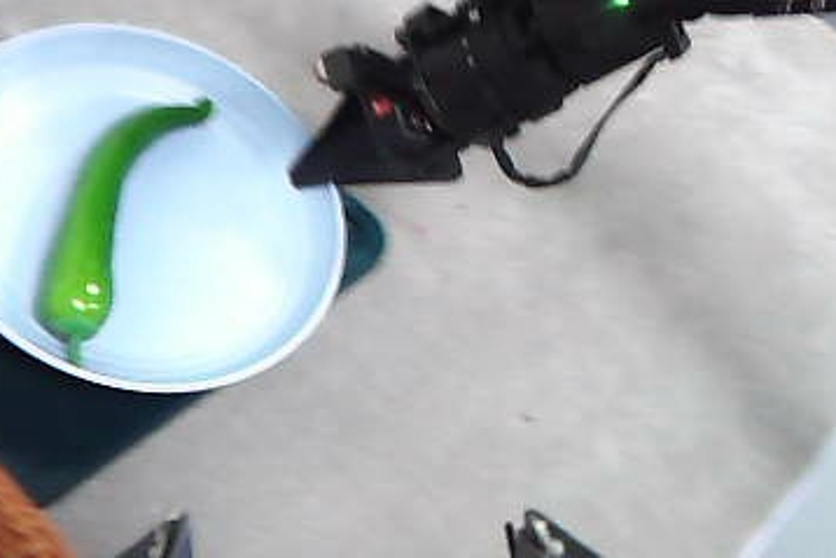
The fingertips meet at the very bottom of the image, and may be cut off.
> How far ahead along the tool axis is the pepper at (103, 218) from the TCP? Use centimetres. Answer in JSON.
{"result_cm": 40.6}
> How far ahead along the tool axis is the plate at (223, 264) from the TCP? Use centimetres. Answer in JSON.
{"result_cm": 42.6}
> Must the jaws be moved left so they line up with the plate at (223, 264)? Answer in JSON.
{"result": true}
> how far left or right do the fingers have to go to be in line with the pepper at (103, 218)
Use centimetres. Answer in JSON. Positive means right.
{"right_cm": -12.7}
